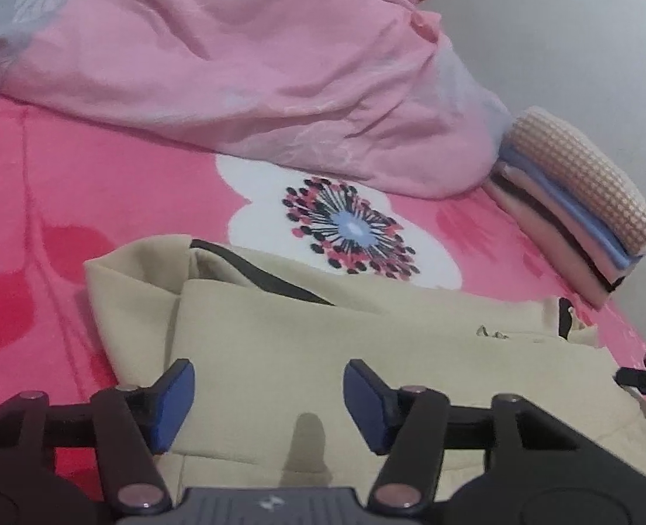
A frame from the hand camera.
**quick check: the spot at pixel (574, 232) or the spot at pixel (375, 426) closer to cam?
A: the spot at pixel (375, 426) B: the spot at pixel (574, 232)**
A

**Could you estimate how far the spot at pixel (203, 203) is from the camera?
A: 0.510 m B: 0.187 m C: 0.309 m D: 0.114 m**
C

**hey which is further back, the spot at pixel (292, 238) or the spot at pixel (66, 328)
A: the spot at pixel (66, 328) B: the spot at pixel (292, 238)**
B

**Give me the depth of the spot at pixel (210, 325).
A: 0.087 m B: 0.191 m C: 0.285 m D: 0.129 m**
B

